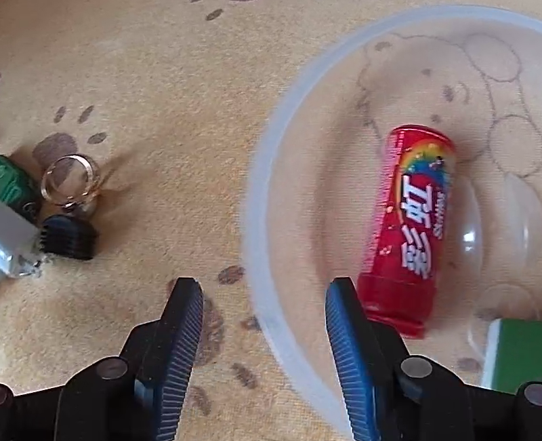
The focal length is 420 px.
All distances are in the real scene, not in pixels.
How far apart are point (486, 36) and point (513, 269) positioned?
141 mm

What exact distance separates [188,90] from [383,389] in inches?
8.44

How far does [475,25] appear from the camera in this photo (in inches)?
7.46

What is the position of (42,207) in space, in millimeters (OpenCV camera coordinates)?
(-146, -5, 239)

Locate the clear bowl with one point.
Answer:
(265, 219)

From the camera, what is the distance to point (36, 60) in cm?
29.1

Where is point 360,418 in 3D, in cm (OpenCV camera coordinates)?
(1.8, 4.1, 7.9)

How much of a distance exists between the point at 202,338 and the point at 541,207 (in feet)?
0.591

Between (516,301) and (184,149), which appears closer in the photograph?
(516,301)

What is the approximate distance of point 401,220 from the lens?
0.167m

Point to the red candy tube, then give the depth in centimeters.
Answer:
(410,226), 16.5 centimeters

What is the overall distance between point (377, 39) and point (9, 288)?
0.855ft

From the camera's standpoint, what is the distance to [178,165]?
227 mm

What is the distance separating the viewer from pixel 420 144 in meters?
0.175

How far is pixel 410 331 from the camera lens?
0.527 feet

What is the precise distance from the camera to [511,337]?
0.147m

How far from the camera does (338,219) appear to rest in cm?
20.1

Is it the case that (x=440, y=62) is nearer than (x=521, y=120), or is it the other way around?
(x=521, y=120)

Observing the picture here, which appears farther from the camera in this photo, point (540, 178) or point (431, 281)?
point (540, 178)
